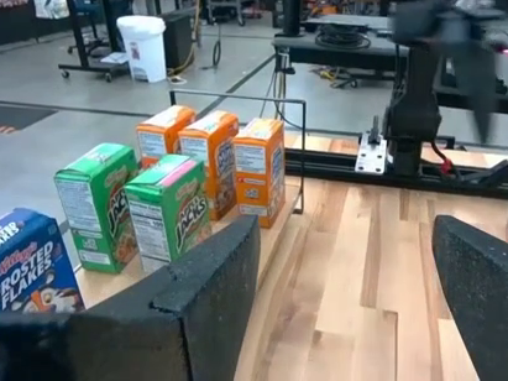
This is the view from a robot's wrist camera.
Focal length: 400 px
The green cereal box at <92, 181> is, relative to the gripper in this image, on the left.
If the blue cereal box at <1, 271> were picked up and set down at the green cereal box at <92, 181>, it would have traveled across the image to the right.
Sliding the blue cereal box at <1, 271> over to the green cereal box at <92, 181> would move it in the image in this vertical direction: up.
